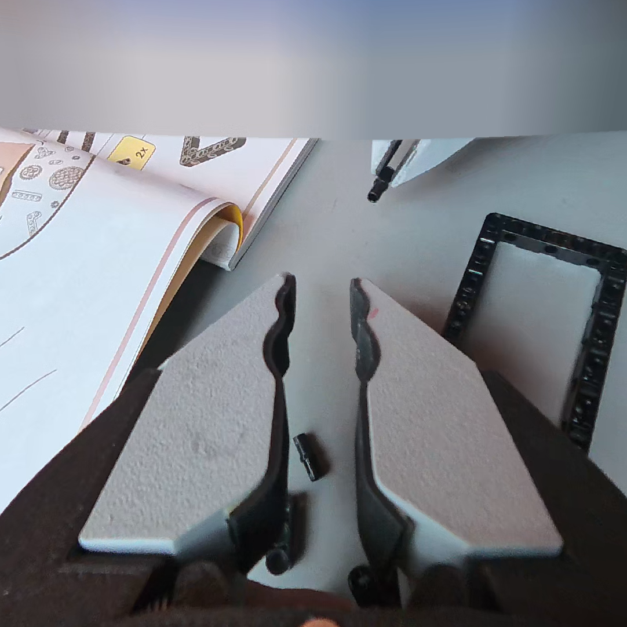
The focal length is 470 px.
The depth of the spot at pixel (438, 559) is 64mm.
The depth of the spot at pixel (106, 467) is 75mm.
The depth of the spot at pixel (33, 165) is 189mm.
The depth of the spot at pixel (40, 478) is 73mm.
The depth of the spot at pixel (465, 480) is 72mm.
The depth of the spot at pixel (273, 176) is 212mm.
